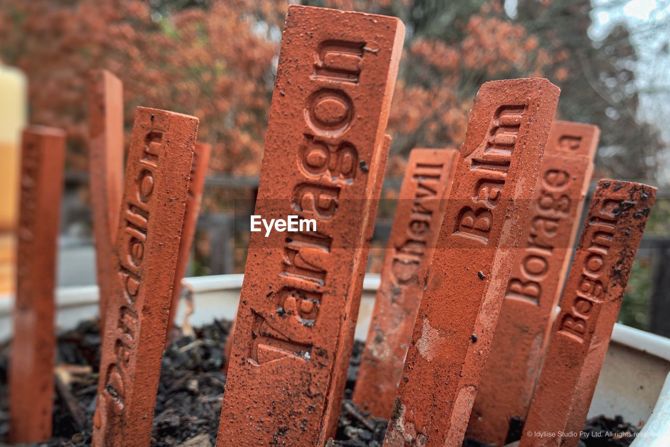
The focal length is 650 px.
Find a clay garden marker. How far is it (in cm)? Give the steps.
Pixel: (324, 257)
Opposite edges: (274, 442), (351, 12)
Size in pixels = √((351 − 274)² + (442 − 12)²) = 437 px
True size ≈ 13.5 cm
Depth = focal length × true size / size in pixels = 650 × 13.5 / 437 = 20.1 cm
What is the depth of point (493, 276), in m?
0.20
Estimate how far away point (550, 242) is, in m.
0.27
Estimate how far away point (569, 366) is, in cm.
23.3
